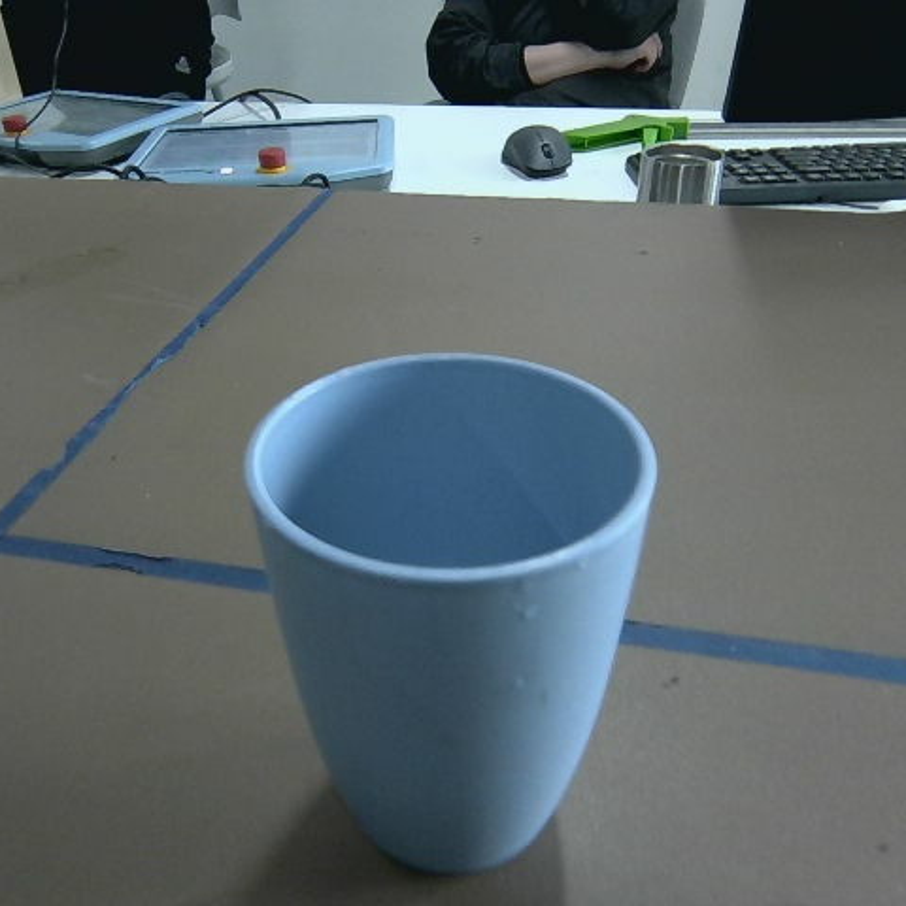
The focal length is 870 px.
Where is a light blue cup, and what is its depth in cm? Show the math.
Pixel: (452, 504)
Endpoints: (425, 355), (535, 835)
Apparent span = √((535 - 425)² + (835 - 355)²) = 492 px
Physical span ≈ 11.6 cm
Distance from the camera = focal length · physical span / apparent span = 870 · 11.6 / 492 = 20.5 cm
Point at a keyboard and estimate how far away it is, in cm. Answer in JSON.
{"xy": [888, 170], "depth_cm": 88.4}
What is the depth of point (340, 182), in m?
0.91
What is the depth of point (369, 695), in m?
0.16
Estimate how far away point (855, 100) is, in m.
0.61
